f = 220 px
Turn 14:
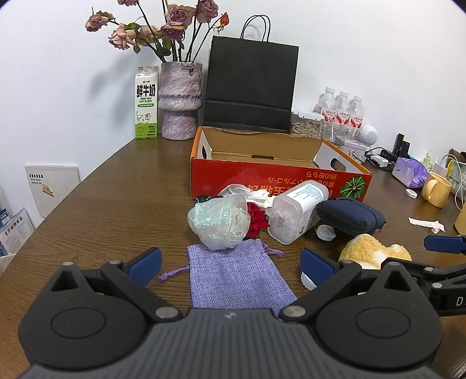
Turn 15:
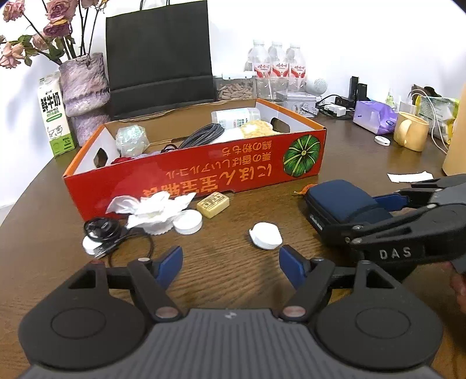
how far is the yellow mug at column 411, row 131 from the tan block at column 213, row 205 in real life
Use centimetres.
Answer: 49.9
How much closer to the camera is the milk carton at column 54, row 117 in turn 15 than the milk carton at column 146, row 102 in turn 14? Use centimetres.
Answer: 18.2
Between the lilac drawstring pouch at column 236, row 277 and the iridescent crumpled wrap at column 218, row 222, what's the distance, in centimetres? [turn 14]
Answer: 6.2
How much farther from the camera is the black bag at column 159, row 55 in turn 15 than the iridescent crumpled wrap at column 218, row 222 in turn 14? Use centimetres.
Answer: 20.2
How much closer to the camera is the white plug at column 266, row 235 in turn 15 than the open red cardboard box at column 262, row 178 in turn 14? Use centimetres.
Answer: 14.0
